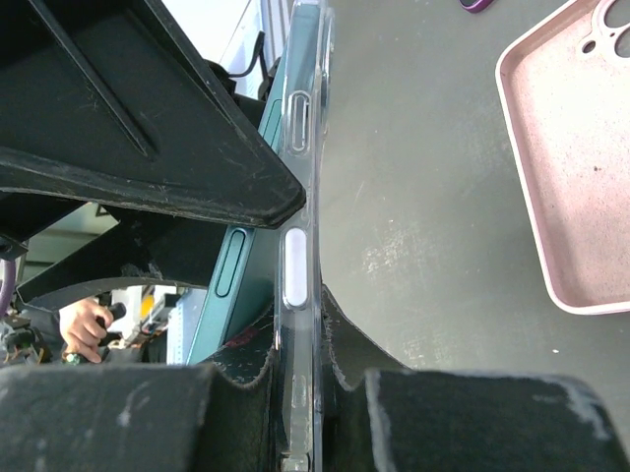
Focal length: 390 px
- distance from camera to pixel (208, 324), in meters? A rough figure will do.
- It's roughly 0.09 m from the lens.
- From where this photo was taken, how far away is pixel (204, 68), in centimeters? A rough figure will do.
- Approximately 10 cm.
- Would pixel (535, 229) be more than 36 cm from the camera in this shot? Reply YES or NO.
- NO
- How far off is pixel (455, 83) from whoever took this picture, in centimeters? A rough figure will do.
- Its depth is about 26 cm.
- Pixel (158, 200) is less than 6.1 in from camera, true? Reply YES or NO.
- YES
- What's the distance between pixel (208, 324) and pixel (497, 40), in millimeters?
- It's about 244 mm.
